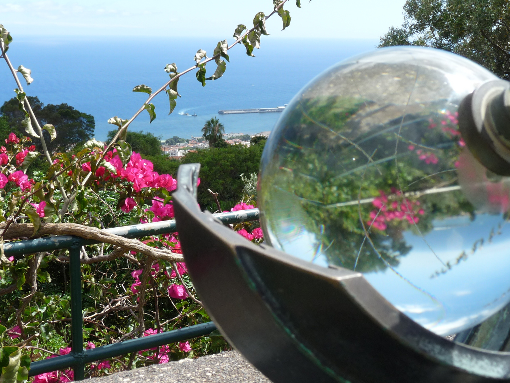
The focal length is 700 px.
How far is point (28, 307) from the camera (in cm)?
245.0
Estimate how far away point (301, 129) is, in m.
2.108
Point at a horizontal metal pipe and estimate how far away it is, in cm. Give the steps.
Position in the image: (118, 231)
Endpoints: (3, 249), (256, 213)
Size in the image = √((256 - 3)² + (249 - 213)²) = 256 px
Real size ≈ 85.0 cm
Depth = focal length × real size / size in the image = 700 × 85.0 / 256 = 232.4 cm
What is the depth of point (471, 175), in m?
2.079
